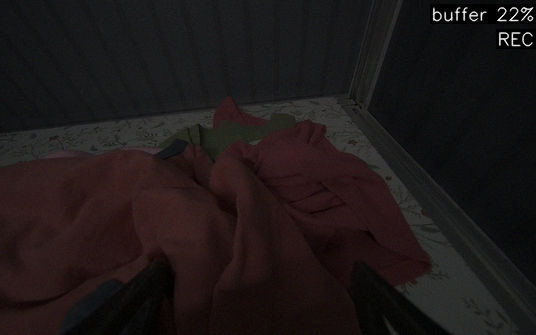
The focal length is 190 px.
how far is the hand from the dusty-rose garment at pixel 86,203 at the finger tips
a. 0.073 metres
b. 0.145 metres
b
